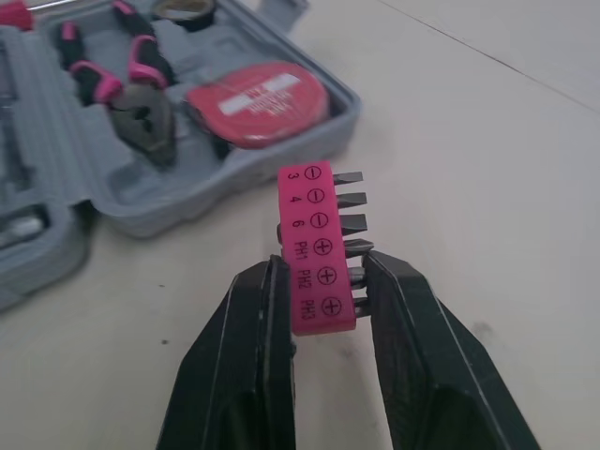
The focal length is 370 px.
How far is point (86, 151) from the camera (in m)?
0.162
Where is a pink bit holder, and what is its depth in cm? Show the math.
Pixel: (318, 235)
Edge pixels: (301, 165), (325, 333)
Apparent size = √((325 − 301)² + (333 − 165)²) = 170 px
Actual size ≈ 4.7 cm
Distance = focal length × actual size ÷ apparent size = 370 × 4.7 ÷ 170 = 10.2 cm
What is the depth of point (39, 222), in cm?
13.7
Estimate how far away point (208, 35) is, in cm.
23.6
